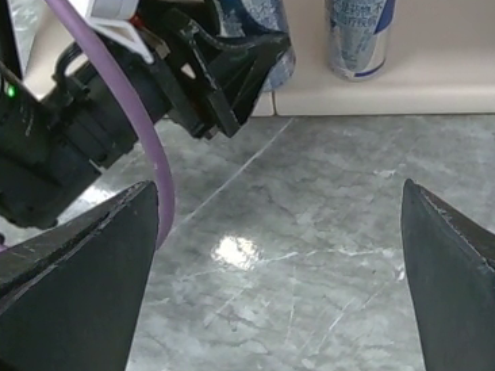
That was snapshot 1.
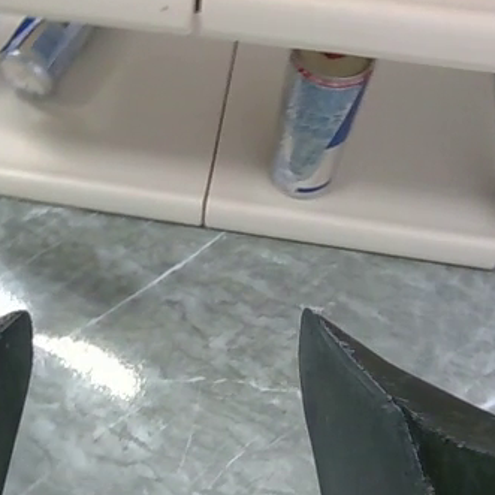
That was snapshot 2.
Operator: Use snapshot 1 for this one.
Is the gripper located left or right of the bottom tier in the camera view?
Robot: left
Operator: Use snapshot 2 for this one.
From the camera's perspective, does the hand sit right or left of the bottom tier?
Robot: right
